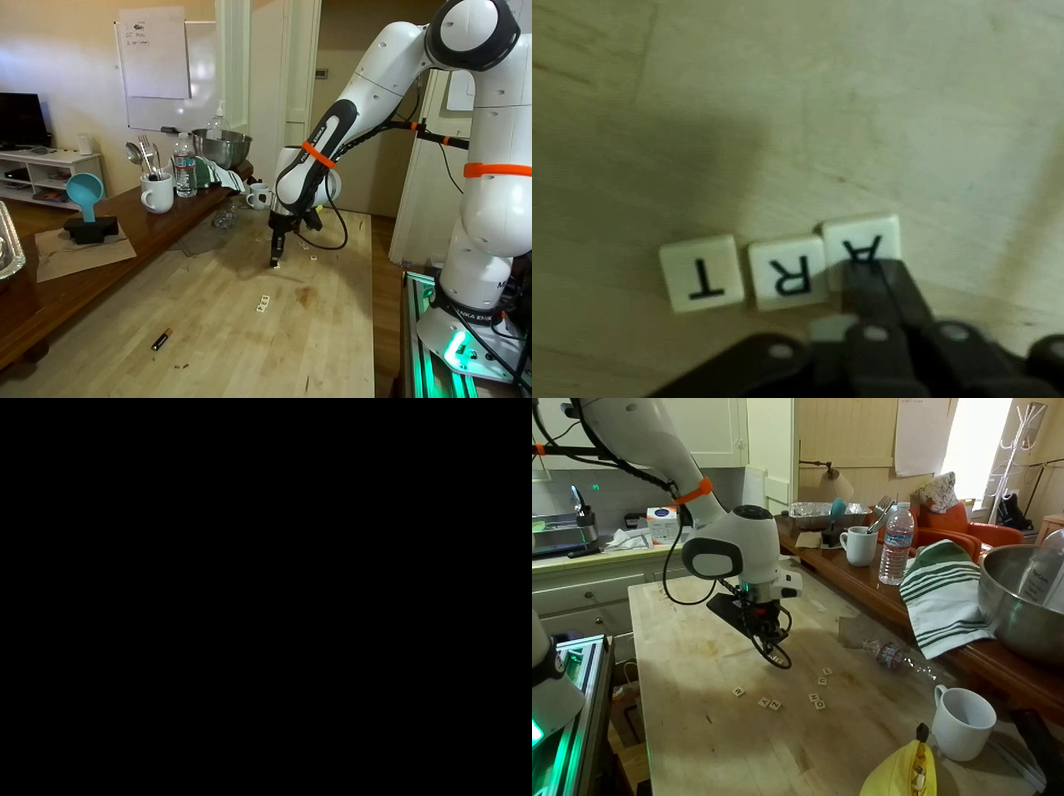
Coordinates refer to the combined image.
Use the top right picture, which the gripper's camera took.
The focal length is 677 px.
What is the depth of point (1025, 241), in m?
0.174
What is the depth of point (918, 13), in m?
0.146
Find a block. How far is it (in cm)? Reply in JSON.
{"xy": [862, 230], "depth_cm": 16.9}
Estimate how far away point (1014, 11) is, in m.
0.147
